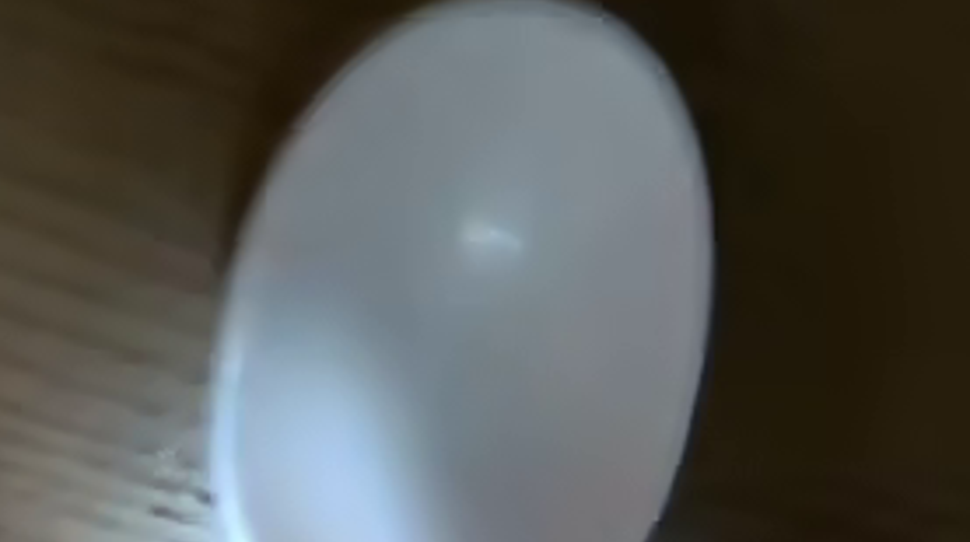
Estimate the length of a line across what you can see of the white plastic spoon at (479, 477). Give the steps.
True size ≈ 3.5 cm
Edges: (209, 432), (661, 508)
Apparent size = sqrt((661 - 209)^2 + (508 - 432)^2) = 458 px
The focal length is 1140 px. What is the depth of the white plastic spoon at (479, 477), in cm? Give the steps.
Distance = focal length * true size / apparent size = 1140 * 3.5 / 458 = 8.7 cm
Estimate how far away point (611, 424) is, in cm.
8.5
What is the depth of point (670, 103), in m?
0.077
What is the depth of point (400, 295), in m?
0.081
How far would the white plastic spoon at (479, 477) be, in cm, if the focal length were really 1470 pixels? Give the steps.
Distance = focal length * true size / apparent size = 1470 * 3.5 / 458 = 11.2 cm
